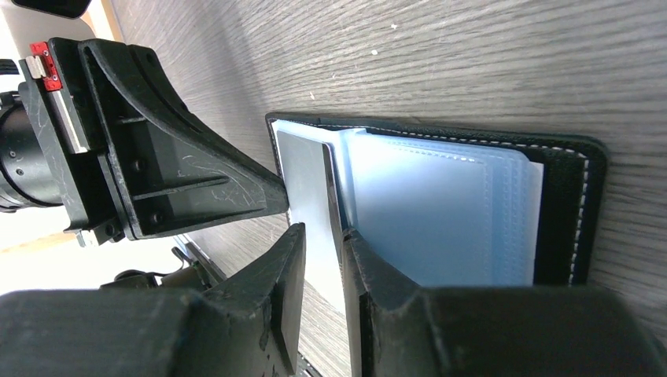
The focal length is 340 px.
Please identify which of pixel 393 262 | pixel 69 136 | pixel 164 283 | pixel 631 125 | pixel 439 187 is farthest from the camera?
pixel 164 283

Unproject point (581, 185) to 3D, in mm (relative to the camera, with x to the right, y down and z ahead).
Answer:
(55, -2, 74)

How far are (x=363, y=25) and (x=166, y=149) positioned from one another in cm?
11.5

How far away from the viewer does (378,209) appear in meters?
0.126

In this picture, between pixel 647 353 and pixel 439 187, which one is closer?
pixel 647 353

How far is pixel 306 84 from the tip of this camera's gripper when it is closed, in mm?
67

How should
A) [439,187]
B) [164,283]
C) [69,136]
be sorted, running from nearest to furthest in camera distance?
[439,187] < [69,136] < [164,283]

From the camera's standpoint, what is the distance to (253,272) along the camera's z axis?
0.092 meters

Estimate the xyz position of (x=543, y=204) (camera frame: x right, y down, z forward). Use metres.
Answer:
(0.051, 0.003, 0.080)

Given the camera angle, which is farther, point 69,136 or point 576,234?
point 69,136

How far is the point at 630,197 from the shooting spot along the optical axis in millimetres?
70

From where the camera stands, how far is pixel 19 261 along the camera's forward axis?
63.0 centimetres

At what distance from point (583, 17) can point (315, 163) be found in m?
0.103

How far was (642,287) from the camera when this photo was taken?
7.4cm

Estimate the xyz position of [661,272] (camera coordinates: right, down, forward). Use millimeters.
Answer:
(69, 17, 70)

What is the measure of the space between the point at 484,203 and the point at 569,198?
0.79 inches

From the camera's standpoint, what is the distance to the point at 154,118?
0.160m

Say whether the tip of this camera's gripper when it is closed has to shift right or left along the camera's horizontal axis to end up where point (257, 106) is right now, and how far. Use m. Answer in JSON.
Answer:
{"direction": "left", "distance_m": 0.040}

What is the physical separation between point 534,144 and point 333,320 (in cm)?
16.8

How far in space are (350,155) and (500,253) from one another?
63 millimetres

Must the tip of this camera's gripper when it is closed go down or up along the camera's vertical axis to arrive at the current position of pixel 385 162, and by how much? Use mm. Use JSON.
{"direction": "up", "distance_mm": 28}

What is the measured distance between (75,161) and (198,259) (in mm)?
407

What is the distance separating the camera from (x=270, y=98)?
0.185m

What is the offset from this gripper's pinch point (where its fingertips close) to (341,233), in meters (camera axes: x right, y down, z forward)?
(0.008, -0.001, -0.006)

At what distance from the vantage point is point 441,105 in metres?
0.100

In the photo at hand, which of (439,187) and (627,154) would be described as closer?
(627,154)

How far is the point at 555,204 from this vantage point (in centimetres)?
7.8
